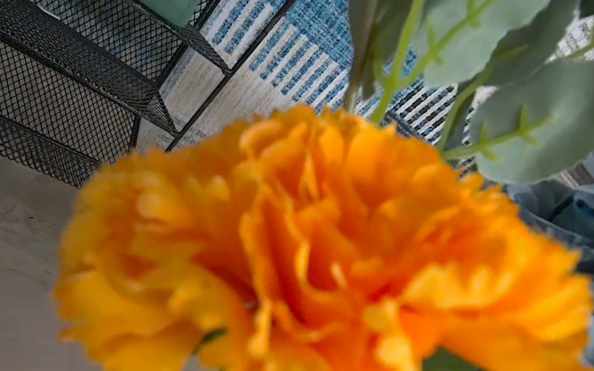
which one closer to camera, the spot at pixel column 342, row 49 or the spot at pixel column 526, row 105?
The spot at pixel column 526, row 105
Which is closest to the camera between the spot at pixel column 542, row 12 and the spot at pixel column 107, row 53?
The spot at pixel column 542, row 12
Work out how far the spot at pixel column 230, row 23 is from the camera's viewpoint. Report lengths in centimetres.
40.9 cm
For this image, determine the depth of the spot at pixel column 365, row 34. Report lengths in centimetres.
9.8 cm
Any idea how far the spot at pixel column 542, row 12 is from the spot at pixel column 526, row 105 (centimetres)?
2.2 cm
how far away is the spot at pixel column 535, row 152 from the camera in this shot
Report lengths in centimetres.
12.4 cm
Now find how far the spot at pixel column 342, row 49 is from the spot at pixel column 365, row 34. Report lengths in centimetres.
36.3 cm
